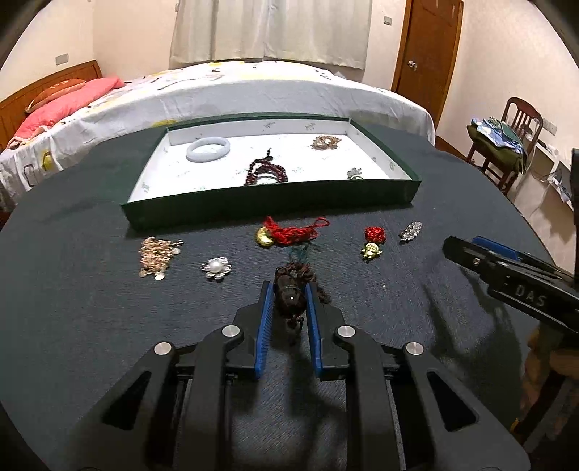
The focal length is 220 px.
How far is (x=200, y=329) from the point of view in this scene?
13.4 cm

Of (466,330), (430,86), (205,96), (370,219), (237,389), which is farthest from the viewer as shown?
(430,86)

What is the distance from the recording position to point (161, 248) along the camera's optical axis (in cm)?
17.2

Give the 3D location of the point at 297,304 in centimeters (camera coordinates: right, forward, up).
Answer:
(0.4, 11.4, -3.7)

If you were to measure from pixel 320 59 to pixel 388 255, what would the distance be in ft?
6.337

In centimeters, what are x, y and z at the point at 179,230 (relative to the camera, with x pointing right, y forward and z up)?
(-10.5, 19.4, 0.3)

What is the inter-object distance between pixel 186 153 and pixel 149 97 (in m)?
0.386

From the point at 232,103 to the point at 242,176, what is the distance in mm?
363

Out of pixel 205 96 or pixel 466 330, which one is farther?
pixel 205 96

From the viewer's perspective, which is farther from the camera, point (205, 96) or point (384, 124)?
point (384, 124)

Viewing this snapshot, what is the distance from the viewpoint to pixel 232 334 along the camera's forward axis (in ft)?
0.246

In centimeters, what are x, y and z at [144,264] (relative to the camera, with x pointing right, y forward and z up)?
(-12.2, 15.8, -2.5)

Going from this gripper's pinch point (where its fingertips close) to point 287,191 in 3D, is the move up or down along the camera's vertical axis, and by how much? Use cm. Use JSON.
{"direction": "up", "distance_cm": 7.4}

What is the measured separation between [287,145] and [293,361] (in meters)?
0.297

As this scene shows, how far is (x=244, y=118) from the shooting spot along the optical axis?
1.088 ft

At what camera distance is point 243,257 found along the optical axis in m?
0.181

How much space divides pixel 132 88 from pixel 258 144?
98.9 centimetres

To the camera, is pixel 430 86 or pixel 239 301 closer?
pixel 239 301

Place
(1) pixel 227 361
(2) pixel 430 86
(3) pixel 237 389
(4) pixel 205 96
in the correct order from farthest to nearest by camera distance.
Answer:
(2) pixel 430 86 → (4) pixel 205 96 → (3) pixel 237 389 → (1) pixel 227 361

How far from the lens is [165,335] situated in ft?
0.416

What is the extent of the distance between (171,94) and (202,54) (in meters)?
1.433

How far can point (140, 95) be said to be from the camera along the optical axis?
0.494 metres

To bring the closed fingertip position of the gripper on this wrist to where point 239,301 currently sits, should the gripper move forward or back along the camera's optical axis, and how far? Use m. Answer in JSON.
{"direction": "forward", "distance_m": 0.022}

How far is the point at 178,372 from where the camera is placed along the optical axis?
6.0 cm

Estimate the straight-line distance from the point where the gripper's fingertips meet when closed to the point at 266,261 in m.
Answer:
0.054

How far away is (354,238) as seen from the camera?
204 mm

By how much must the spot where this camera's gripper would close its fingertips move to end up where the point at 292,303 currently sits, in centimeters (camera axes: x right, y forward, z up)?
(0.2, -1.7, -0.1)
